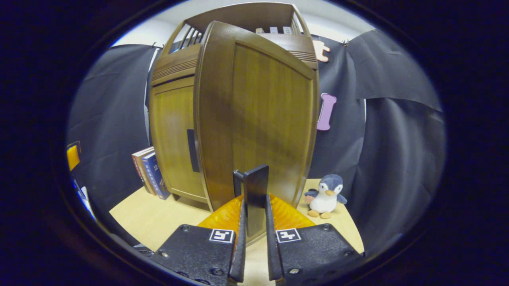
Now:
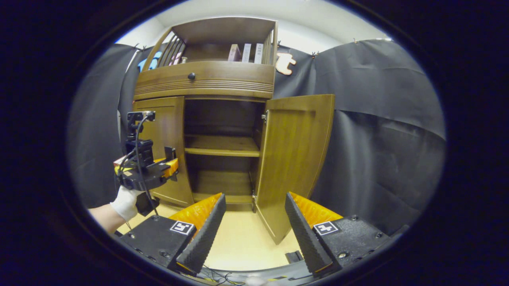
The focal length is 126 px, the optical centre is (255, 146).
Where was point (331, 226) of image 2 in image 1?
on the gripper
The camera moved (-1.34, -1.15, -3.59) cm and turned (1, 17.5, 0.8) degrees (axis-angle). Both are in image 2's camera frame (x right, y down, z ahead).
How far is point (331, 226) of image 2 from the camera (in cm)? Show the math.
Match in image 1: it moves with the camera, so can't triangulate
Estimated depth ≈ 5.9 cm
